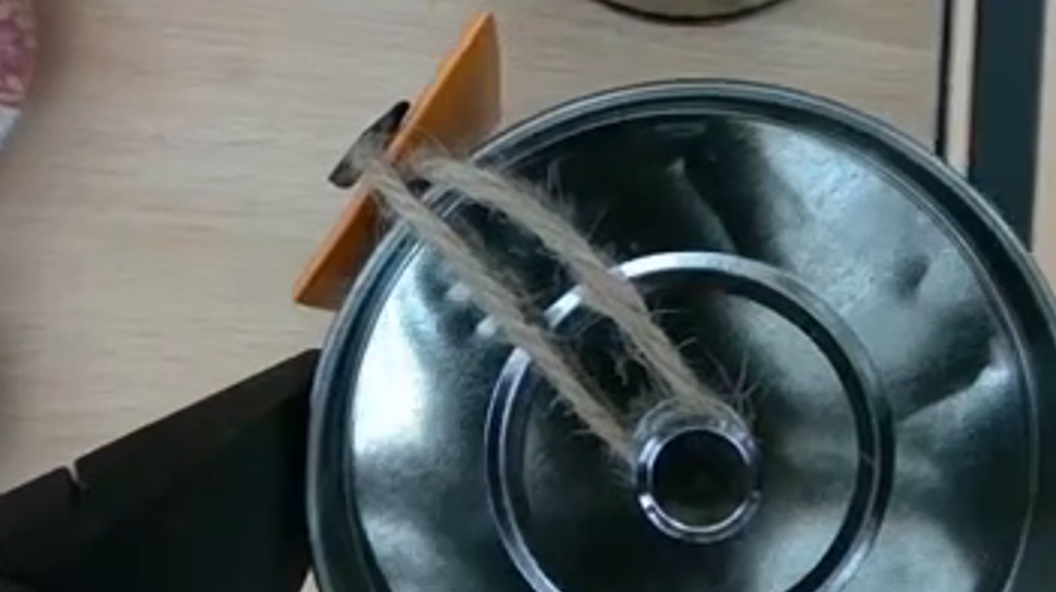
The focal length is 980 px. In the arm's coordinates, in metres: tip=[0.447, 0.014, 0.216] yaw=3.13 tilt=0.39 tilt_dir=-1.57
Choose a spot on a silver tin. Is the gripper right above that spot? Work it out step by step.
Silver tin: at (693, 413)
Spot straight below the gripper: (679, 396)
Gap right in the picture ≈ -0.001 m
Gap up in the picture ≈ 0.002 m
Picture right, in the arm's axes = (cos(yaw), sin(yaw)) = (cos(3.13), sin(3.13)) = (-1.000, 0.012)
Picture up, in the arm's axes = (-sin(yaw), cos(yaw)) = (-0.012, -1.000)
Move = gap right × picture right + gap up × picture up = -0.001 × (-1.000, 0.012) + 0.002 × (-0.012, -1.000) = (0.001, -0.002) m
New position = tip + move = (0.447, 0.014) + (0.001, -0.002) = (0.448, 0.012) m
Length of the move = √(0.001² + (-0.002)²) = 0.002 m
Lined up (within 0.02 m)? 0.002 < 0.02, so yes
